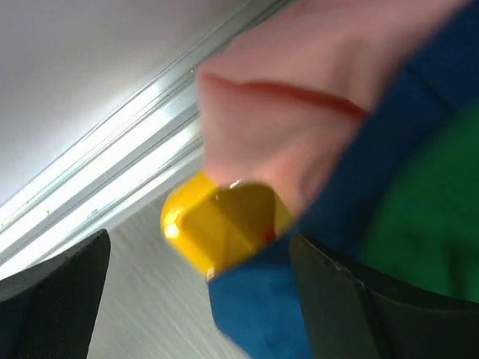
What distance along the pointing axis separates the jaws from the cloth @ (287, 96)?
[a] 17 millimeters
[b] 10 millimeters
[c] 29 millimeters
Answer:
c
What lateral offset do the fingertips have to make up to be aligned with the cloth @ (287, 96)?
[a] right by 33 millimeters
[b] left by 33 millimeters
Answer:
a
